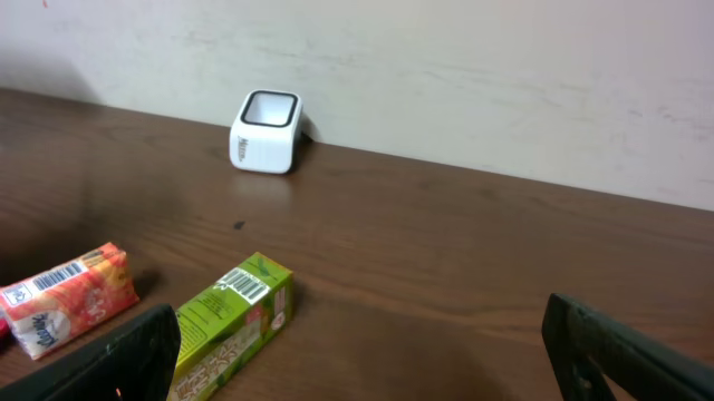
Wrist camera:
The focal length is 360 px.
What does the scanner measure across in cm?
My estimate is 8.9 centimeters.
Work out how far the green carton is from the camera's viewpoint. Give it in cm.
Its depth is about 22.3 centimeters.
